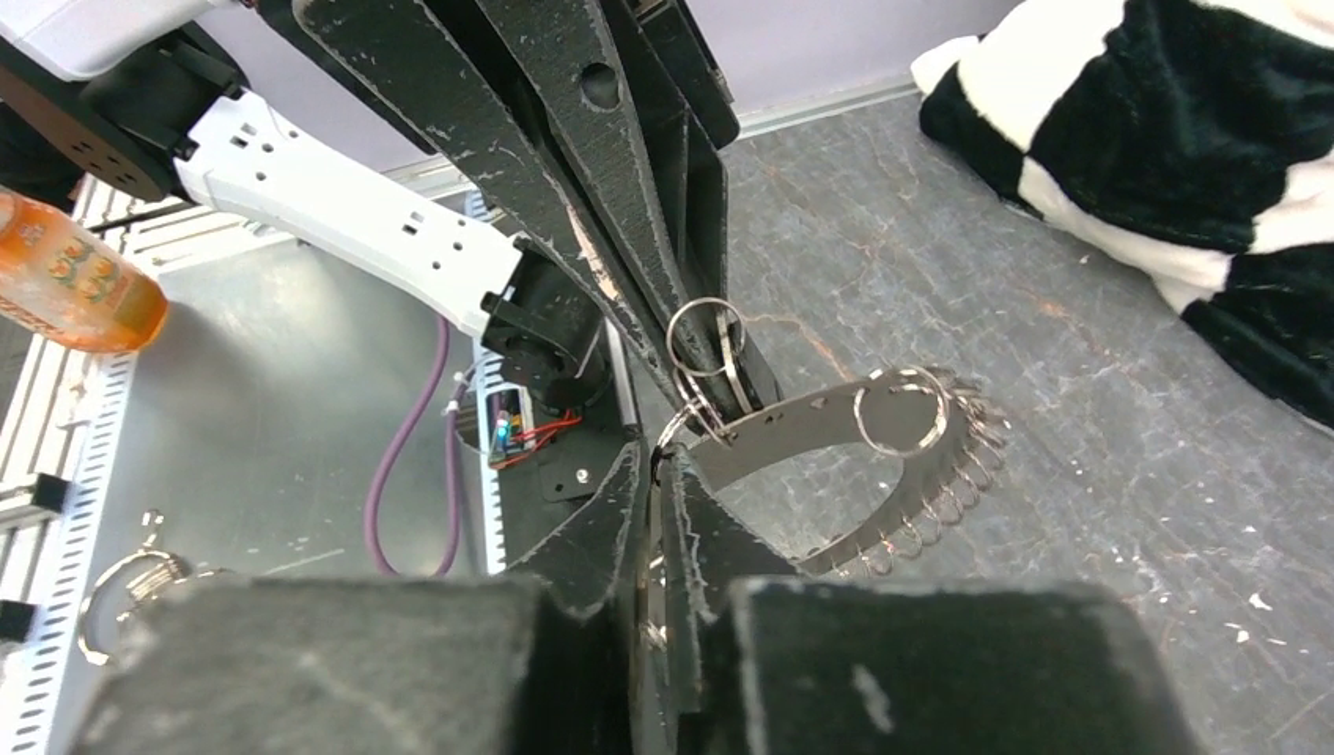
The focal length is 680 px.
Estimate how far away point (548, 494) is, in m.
0.509
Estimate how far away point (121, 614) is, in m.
0.521
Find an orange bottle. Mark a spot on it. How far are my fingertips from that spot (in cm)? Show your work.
Where the fingertips would meet: pixel (656, 456), depth ≈ 15.0 cm
Orange bottle: pixel (76, 294), depth ≈ 57.7 cm
Forward = object depth - fingertip depth = 57.7 - 15.0 = 42.7 cm
Right of the fingertips ≈ -50.1 cm
Down from the fingertips ≈ -9.0 cm
Distance = sqrt(forward^2 + right^2 + down^2) = sqrt(42.7^2 + (-50.1)^2 + (-9.0)^2) = 66.4 cm
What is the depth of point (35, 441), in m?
0.617
